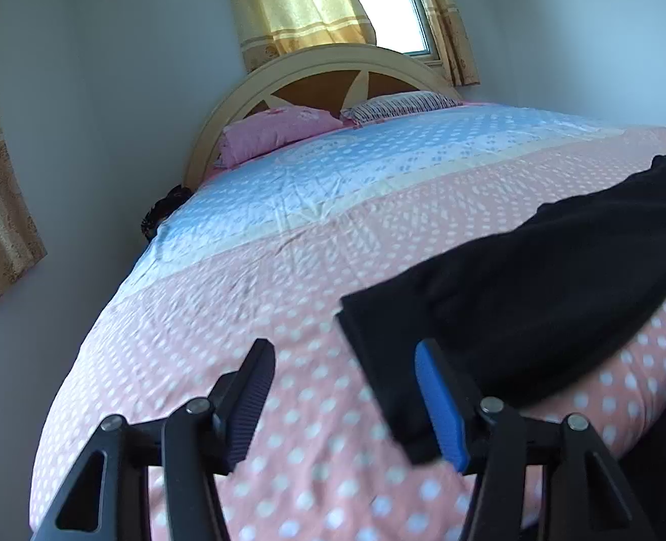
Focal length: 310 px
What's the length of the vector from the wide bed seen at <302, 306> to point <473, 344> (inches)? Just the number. 6
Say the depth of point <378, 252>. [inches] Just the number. 13
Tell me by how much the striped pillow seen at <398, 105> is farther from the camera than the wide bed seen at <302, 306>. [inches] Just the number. 48
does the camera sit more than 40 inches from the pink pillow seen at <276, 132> yes
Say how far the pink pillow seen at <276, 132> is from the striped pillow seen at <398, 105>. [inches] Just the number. 27
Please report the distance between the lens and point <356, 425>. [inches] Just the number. 6
